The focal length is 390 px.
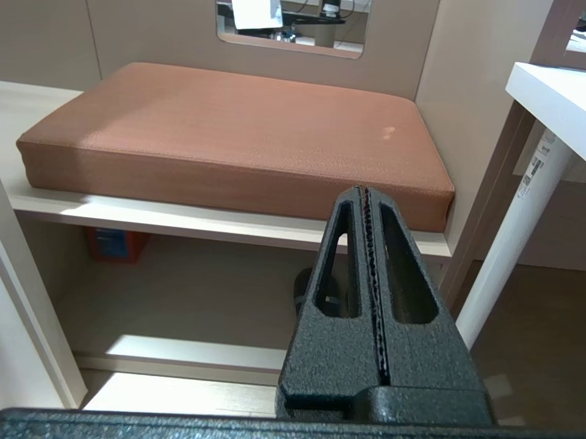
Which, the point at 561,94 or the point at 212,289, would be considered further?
the point at 212,289

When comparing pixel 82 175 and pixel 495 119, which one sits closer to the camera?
pixel 495 119

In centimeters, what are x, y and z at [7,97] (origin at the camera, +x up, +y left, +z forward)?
(27.1, 63.2, 91.8)

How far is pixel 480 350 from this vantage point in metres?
0.937

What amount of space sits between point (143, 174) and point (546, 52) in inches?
22.28

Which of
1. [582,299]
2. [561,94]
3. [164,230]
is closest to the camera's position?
[561,94]

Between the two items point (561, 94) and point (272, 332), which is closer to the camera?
point (561, 94)

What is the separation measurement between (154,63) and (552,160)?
0.868 meters

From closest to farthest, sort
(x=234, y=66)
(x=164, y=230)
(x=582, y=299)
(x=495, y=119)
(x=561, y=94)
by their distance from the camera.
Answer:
(x=561, y=94), (x=495, y=119), (x=164, y=230), (x=234, y=66), (x=582, y=299)

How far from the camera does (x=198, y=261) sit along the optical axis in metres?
1.013

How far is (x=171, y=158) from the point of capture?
0.605 m

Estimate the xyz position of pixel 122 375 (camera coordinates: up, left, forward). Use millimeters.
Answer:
(-328, 354, 843)

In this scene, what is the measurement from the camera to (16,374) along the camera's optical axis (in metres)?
0.693

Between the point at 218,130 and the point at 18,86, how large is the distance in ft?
2.047

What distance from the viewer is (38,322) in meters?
0.634

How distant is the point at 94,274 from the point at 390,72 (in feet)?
2.789

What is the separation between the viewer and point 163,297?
0.926 m

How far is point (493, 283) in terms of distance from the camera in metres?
0.522

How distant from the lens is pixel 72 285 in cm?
92.0

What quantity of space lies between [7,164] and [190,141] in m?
0.327

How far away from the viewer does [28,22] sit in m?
0.920

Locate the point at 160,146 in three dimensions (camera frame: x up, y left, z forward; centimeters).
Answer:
(11.2, 20.0, 61.7)

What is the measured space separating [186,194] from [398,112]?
1.574 feet
